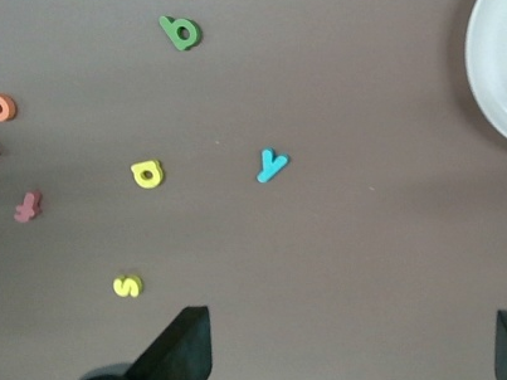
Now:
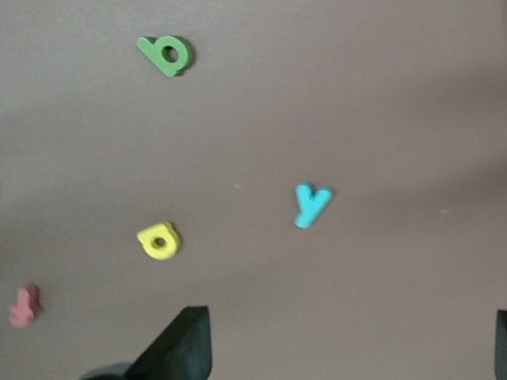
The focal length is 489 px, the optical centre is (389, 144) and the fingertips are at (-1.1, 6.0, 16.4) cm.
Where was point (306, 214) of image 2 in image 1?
[265, 172]
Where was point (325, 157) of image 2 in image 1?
[288, 132]
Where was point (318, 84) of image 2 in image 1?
[292, 77]
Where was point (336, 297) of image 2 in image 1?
[279, 240]
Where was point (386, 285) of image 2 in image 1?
[319, 237]
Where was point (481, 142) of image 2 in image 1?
[409, 143]
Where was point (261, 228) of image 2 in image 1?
[229, 177]
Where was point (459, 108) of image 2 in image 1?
[396, 115]
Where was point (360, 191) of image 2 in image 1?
[310, 162]
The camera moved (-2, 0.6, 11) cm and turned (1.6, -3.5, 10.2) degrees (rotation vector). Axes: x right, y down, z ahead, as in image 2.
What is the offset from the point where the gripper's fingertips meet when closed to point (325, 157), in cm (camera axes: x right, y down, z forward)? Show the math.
In image 1: (288, 132)
Lens distortion: small
With the camera's turn undone = (288, 132) rotated by (-1.6, 3.5, -10.2) degrees = (319, 161)
Shift in x = 319 - 325 = -6 px, too small to triangulate
Estimated depth ~ 34.9 cm
Right of the camera = (x - centre x) * depth / focal length = (325 - 389) * 34.9 / 489 = -4.6 cm
Down from the camera = (y - centre y) * depth / focal length = (157 - 144) * 34.9 / 489 = 0.9 cm
From the fingertips = (right, down, depth) - fingertips = (-4.6, 0.9, 34.9) - (-1.1, 6.0, 16.4) = (-3.5, -5.1, 18.5) cm
If I closed now, would that point be between the fingertips? no
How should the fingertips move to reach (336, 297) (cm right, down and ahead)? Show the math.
In image 1: (279, 240)
Lens distortion: small
With the camera's turn undone = (279, 240) rotated by (-1.6, 3.5, -10.2) degrees = (329, 268)
Shift in y = 268 - 297 = -29 px
Pixels from centre = 268 - 144 = 124 px
Depth = (focal length * move down - pixels from centre * move ahead) / shift = (489 * 0.6 - 124 * 11) / (-29) = (293.4 - 1364) / (-29) = -1070.6 / (-29) = 36.9 cm
Right of the camera = (x - centre x) * depth / focal length = (336 - 389) * 36.9 / 489 = -4.0 cm
Down from the camera = (y - centre y) * depth / focal length = (297 - 144) * 36.9 / 489 = 11.5 cm
From the fingertips = (right, down, depth) - fingertips = (-4.0, 11.5, 36.9) - (-1.1, 6.0, 16.4) = (-2.9, 5.5, 20.5) cm
If I closed now, would that point be between the fingertips? no
